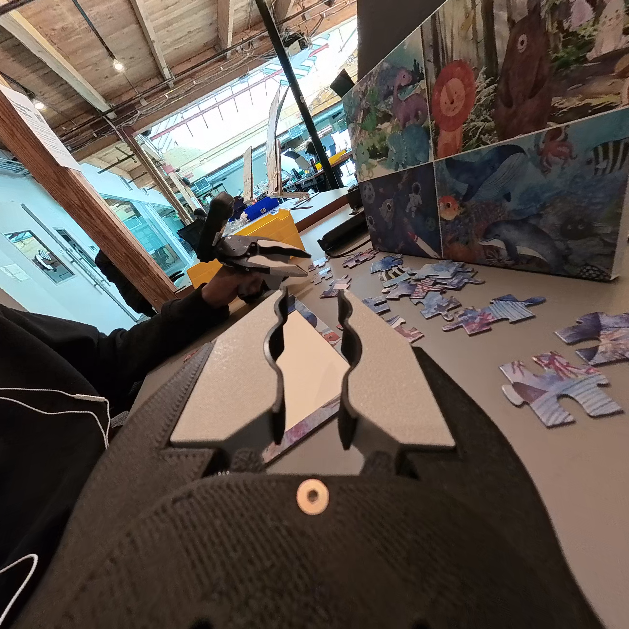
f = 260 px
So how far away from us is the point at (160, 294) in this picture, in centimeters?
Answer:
191 cm
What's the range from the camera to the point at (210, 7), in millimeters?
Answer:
4067 mm
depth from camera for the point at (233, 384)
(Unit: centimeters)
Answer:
8 cm
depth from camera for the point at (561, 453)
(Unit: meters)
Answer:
0.13 m
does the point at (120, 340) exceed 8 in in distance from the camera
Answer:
Yes
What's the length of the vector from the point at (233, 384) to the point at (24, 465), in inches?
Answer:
14 in
